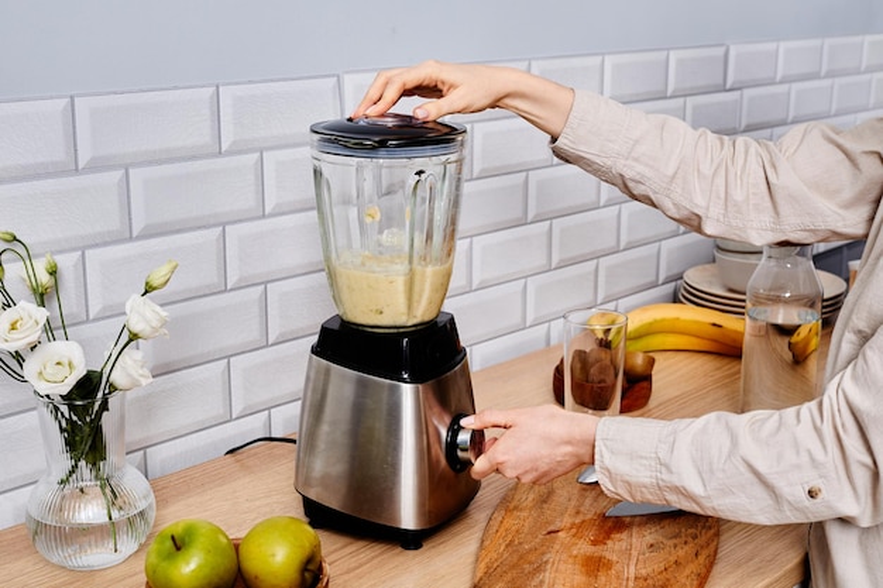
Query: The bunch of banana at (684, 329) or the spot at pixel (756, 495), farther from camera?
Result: The bunch of banana at (684, 329)
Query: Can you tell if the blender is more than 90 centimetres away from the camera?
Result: Yes
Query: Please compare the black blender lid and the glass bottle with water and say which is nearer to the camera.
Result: The black blender lid
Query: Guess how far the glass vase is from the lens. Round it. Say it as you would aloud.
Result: One hundred fifty-four centimetres
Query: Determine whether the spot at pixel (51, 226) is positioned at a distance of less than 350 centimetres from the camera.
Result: Yes
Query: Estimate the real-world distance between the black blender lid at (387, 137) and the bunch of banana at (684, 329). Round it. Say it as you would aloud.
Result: Seventy-four centimetres
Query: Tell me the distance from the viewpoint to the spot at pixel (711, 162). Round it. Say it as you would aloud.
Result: One hundred seventy-seven centimetres
